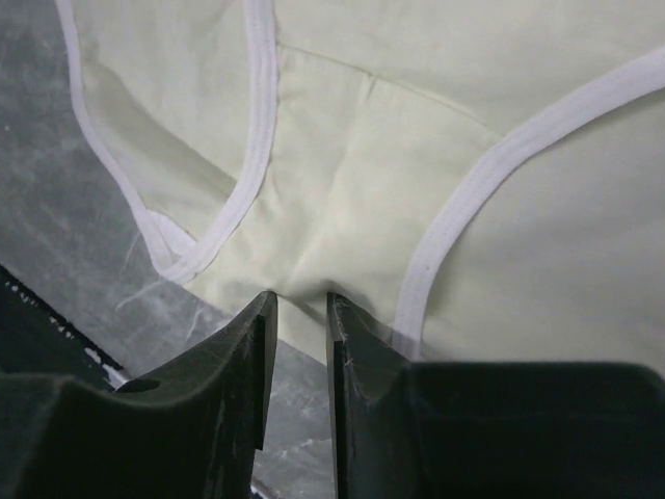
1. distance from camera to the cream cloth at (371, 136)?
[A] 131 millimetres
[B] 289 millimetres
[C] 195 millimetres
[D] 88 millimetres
A
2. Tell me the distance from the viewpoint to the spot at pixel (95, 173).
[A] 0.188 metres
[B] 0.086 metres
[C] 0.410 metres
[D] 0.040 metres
A
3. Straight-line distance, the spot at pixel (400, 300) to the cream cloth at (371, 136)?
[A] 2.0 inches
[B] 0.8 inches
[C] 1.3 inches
A
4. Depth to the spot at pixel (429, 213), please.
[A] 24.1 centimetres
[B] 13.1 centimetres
B
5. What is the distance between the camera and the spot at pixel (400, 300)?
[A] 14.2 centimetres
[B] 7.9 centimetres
A
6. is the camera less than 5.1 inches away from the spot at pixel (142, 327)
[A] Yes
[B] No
B
